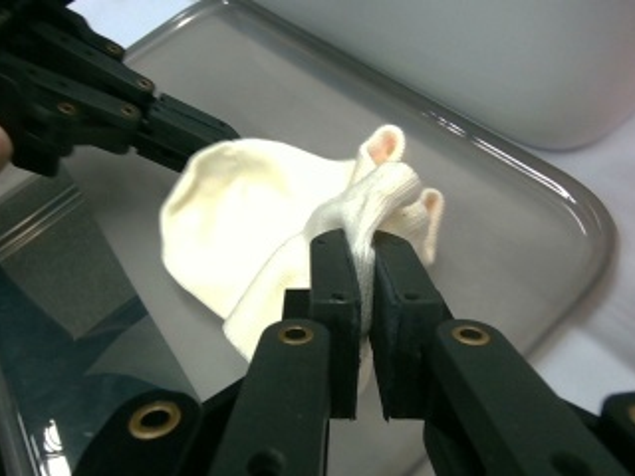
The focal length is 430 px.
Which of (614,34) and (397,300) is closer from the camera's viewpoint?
(397,300)

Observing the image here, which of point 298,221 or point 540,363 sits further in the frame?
point 298,221

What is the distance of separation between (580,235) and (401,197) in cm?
8.6

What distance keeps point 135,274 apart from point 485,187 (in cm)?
16.1

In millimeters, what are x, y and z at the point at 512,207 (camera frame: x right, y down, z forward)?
(79, -12, 174)

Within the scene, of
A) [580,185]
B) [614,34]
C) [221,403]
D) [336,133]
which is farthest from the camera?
[336,133]

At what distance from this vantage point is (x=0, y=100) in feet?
0.470

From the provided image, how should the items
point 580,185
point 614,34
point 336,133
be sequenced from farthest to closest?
1. point 336,133
2. point 580,185
3. point 614,34

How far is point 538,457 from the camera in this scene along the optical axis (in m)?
0.047

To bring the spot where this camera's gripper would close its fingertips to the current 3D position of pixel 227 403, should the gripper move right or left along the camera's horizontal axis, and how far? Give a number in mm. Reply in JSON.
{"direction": "left", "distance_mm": 22}

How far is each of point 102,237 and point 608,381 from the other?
221 millimetres

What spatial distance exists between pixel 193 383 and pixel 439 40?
170 millimetres

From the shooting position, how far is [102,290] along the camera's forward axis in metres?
0.199

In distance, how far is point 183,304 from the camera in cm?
18.5

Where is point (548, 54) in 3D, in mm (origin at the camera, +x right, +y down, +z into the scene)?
(78, -62, 145)

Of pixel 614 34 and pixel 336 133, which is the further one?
pixel 336 133

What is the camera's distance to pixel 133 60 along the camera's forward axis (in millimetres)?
301

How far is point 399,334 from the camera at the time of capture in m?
0.077

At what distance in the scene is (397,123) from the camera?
213mm

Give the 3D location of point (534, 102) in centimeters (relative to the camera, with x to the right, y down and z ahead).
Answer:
(8.3, -5.2, 16.4)

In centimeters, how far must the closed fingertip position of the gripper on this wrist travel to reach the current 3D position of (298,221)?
6.6

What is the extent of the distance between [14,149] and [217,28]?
188mm

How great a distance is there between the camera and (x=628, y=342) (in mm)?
140

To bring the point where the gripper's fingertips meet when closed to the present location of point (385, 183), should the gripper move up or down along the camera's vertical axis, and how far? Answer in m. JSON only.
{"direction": "up", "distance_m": 0.022}

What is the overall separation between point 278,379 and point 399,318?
2.6 centimetres

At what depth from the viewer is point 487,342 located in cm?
6.9

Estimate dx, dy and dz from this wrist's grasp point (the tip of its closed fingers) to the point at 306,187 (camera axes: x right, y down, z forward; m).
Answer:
(-0.013, -0.027, 0.063)
